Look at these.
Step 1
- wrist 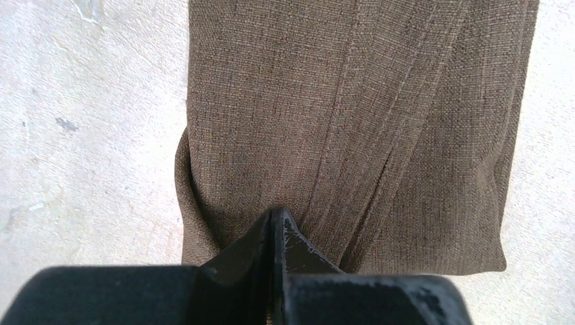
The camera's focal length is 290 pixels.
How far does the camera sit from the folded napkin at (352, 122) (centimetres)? 13.5cm.
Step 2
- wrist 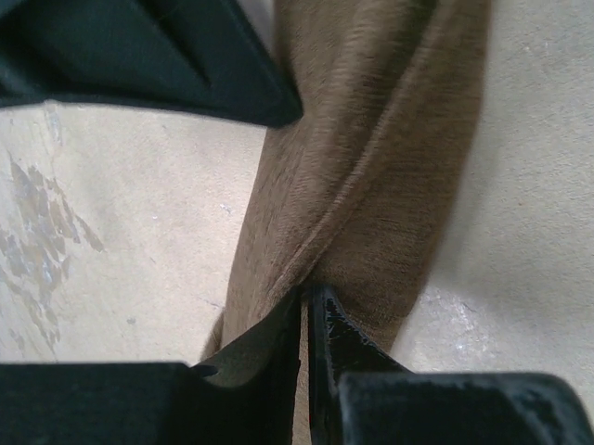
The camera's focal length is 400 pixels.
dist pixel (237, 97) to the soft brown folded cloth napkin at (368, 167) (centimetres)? 5.3cm.
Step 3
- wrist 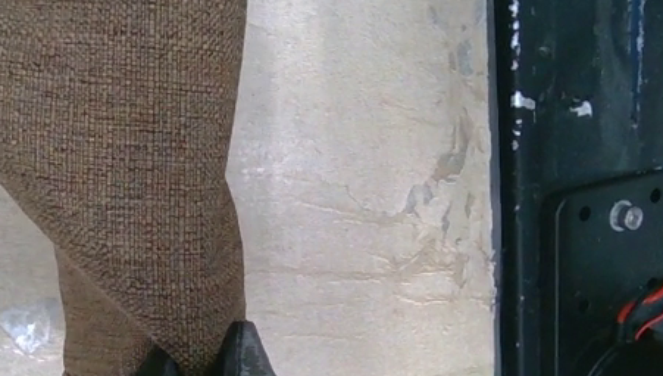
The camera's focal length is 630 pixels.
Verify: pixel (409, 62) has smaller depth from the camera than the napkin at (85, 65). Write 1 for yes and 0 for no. 0
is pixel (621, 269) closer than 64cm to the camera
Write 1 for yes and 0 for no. 1
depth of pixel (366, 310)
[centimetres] 24.1cm.
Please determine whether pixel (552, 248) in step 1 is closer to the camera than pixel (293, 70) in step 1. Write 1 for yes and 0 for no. 0
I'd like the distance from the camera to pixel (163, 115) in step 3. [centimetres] 10.6cm.
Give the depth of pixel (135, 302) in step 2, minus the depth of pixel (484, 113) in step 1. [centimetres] 14.6cm.
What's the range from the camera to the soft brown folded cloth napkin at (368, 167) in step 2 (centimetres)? 14.5cm.
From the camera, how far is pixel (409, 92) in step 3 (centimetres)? 23.7cm.
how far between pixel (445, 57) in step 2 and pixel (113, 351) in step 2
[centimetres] 30.3cm.
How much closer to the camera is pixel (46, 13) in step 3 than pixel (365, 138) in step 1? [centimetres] 3.7cm.
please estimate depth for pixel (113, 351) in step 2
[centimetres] 31.1cm.
